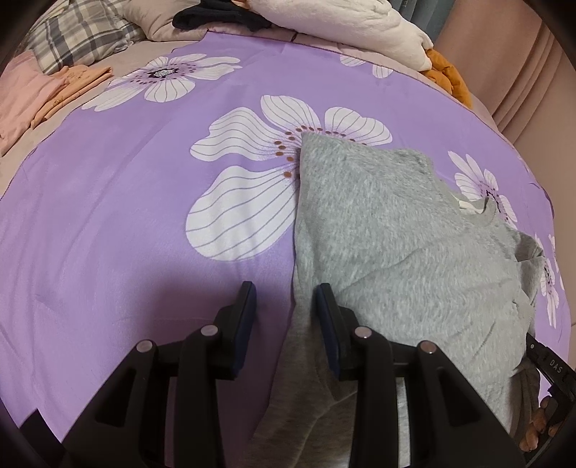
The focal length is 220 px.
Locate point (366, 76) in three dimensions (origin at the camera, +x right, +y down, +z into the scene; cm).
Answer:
(17.0, -34.9, 37.1)

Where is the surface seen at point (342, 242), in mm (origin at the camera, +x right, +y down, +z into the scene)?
(31, 4, 127)

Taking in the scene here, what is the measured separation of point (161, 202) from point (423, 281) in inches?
6.85

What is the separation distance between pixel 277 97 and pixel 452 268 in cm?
25.7

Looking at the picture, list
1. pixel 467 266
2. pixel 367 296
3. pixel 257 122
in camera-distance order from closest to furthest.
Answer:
pixel 367 296 → pixel 467 266 → pixel 257 122

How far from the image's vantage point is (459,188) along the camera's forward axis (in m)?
0.240

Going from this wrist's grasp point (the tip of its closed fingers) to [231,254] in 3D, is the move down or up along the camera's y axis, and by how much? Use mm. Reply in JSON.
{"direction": "up", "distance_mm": 24}

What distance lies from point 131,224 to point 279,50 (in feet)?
1.568

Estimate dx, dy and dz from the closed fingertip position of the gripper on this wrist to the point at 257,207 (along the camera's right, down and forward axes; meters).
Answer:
(-0.020, -0.053, 0.008)

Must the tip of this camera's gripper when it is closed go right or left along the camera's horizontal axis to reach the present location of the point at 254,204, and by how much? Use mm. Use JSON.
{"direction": "left", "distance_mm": 22}

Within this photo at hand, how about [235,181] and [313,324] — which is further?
[235,181]

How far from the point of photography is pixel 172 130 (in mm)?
162

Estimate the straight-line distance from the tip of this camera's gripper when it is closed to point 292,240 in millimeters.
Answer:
32

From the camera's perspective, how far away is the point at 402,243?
0.439 ft

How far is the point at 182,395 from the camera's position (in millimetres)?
45

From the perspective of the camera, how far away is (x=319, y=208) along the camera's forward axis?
135 mm

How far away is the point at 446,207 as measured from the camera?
18.8 cm

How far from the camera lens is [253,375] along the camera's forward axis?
9.2 cm

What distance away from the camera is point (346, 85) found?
1.042ft

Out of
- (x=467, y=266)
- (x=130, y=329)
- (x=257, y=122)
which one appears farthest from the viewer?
(x=257, y=122)

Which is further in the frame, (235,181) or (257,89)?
(257,89)

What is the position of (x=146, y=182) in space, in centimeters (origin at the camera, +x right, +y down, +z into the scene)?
(-10.0, -3.7, 12.9)

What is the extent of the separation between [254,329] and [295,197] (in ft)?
0.298

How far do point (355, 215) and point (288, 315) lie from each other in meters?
0.075

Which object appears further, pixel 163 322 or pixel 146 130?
pixel 146 130

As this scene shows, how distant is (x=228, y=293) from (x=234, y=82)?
0.869 ft

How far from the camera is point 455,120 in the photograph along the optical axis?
0.356 meters
